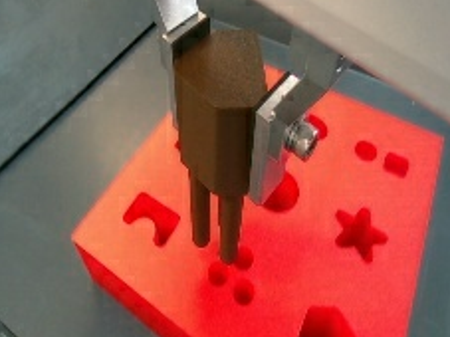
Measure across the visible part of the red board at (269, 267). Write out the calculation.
Physical size ≈ 24.2 cm
Endpoints: (77, 229), (413, 296)
Apparent size = √((413 − 77)² + (296 − 229)²) = 343 px
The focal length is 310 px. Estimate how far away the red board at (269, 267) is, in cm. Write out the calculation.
Distance = focal length × physical size / apparent size = 310 × 24.2 / 343 = 21.9 cm
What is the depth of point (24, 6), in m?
0.371
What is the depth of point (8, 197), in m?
0.322
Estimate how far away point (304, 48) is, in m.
0.093
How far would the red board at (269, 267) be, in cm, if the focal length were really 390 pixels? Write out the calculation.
Distance = focal length × physical size / apparent size = 390 × 24.2 / 343 = 27.5 cm
